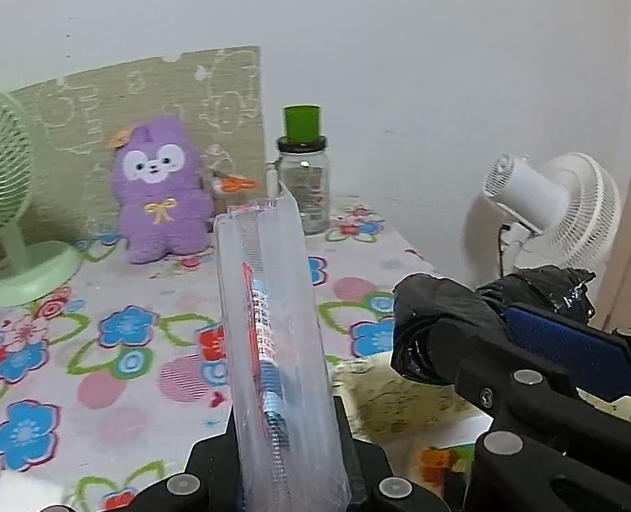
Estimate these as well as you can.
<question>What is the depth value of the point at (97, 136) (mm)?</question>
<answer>It's roughly 595 mm from the lens.</answer>
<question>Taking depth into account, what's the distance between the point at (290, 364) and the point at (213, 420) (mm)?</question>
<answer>Roughly 273 mm in a straight line.</answer>
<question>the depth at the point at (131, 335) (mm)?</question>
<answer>The camera is 425 mm from the point at (131, 335).</answer>
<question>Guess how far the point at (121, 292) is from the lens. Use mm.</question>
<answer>It's about 502 mm away.</answer>
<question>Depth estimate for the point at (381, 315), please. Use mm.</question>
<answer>Estimated at 454 mm.</answer>
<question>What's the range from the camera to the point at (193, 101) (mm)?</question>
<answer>625 mm from the camera.</answer>
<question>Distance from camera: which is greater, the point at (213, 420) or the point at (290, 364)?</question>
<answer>The point at (213, 420) is deeper.</answer>
